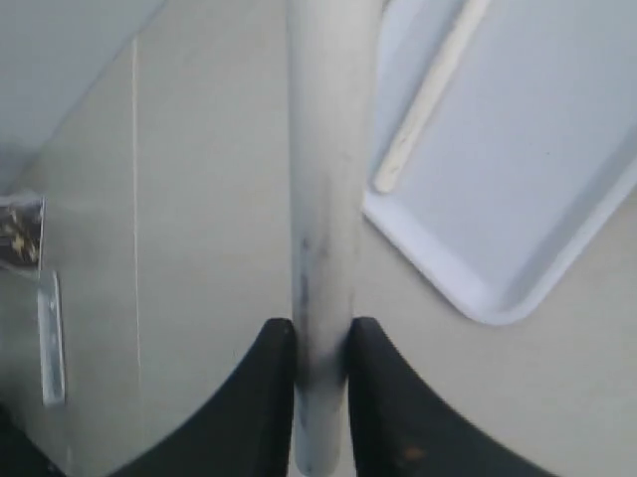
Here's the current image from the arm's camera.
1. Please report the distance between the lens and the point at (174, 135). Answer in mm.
around 590 mm
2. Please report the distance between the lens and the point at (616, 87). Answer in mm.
around 223 mm
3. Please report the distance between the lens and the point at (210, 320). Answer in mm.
around 514 mm
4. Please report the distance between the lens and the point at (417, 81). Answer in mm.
around 309 mm
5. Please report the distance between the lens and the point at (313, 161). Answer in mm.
around 90 mm
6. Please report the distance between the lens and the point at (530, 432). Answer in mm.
around 249 mm
